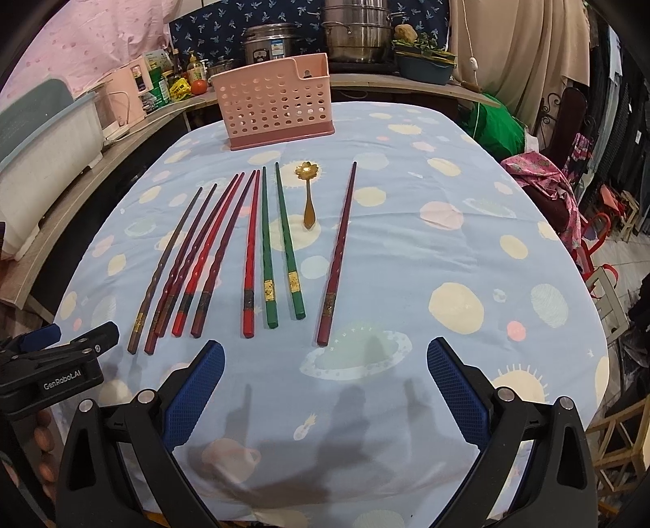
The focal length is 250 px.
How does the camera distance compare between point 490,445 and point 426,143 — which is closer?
point 490,445

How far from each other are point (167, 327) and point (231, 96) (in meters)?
0.350

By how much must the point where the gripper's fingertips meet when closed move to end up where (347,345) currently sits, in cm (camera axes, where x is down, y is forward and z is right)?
(1.3, 3.8, 1.3)

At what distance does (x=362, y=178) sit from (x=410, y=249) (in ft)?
0.402

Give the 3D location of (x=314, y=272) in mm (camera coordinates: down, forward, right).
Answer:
(0, 208, -10)

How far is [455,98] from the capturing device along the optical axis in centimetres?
68.6

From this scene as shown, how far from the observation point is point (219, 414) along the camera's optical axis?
0.140m

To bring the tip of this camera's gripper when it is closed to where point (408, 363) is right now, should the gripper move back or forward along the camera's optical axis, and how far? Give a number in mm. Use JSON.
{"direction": "forward", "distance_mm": 26}

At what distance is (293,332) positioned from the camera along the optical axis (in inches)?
6.95

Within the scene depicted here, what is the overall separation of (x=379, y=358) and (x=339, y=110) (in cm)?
52.5

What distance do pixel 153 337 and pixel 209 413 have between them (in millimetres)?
87

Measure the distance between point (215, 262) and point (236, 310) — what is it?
0.190 ft

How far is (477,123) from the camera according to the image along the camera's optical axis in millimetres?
764

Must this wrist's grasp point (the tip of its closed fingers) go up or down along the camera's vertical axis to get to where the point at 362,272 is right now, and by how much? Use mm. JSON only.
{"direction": "up", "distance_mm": 37}

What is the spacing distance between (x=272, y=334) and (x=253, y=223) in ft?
0.402

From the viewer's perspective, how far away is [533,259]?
19.7cm

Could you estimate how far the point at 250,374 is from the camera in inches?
6.23

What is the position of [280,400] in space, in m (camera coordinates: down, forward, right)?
(0.082, 0.147, -0.030)

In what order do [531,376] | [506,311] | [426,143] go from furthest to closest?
[426,143], [506,311], [531,376]

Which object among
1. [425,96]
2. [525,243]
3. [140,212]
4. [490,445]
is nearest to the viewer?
[490,445]

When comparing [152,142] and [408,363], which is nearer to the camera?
[408,363]

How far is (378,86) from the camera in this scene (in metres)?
0.620

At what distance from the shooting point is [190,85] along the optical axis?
2.528 feet

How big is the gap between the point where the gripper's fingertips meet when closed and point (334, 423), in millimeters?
57

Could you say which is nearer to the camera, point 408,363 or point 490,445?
point 490,445

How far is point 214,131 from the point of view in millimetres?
484

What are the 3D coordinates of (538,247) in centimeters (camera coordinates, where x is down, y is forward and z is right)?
(-2.8, 20.6, 23.6)
